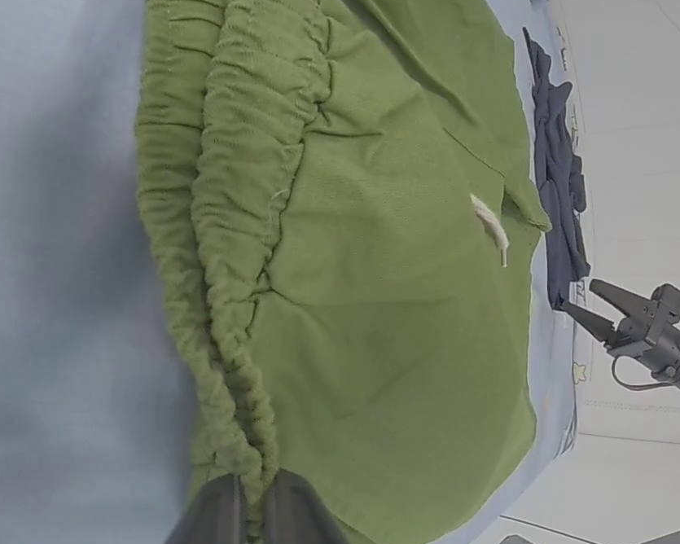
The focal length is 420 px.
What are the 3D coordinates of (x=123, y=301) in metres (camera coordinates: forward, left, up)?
(0.101, 0.056, -0.008)

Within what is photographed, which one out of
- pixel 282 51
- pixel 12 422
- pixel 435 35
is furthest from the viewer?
pixel 435 35

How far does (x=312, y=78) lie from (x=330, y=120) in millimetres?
13

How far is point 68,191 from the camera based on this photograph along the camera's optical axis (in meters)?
0.089

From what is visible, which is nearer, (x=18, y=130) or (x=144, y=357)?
(x=18, y=130)

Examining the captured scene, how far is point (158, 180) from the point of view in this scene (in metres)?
0.093

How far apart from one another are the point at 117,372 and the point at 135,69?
8.5cm

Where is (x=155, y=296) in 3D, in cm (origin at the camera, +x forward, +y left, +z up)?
(10.9, 5.1, -0.7)

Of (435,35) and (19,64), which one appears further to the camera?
(435,35)

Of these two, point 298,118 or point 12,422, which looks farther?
point 298,118

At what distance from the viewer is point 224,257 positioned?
97mm

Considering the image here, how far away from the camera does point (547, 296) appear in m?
0.614

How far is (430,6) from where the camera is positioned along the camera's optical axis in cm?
21.5

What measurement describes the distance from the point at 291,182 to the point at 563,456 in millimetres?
989

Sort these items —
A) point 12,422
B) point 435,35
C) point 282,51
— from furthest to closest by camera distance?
point 435,35, point 282,51, point 12,422

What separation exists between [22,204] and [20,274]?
17 millimetres

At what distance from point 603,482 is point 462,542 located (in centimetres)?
59.9

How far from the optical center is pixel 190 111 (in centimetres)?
9.6

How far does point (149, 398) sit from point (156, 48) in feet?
0.309

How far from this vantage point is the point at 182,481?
0.113 m

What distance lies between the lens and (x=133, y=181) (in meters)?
0.104

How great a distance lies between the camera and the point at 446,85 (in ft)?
0.720

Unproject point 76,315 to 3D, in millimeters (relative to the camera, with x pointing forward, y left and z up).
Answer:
(90, 64, -11)
